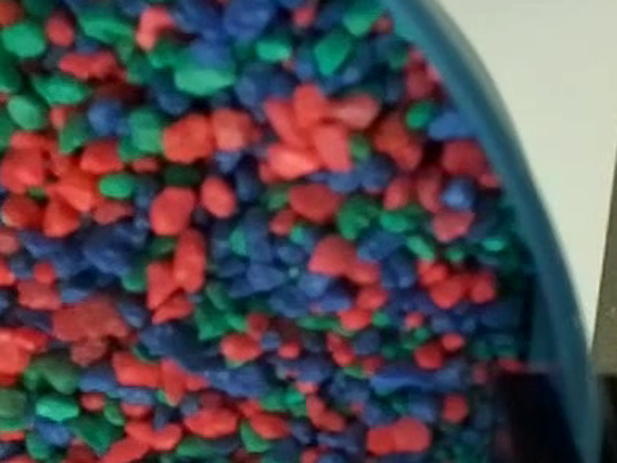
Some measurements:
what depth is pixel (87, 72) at 185 mm.
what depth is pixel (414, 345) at 187 mm.
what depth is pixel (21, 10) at 185 mm.
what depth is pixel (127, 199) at 193 mm.
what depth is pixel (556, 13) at 406 mm.
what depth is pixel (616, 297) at 1476 mm.
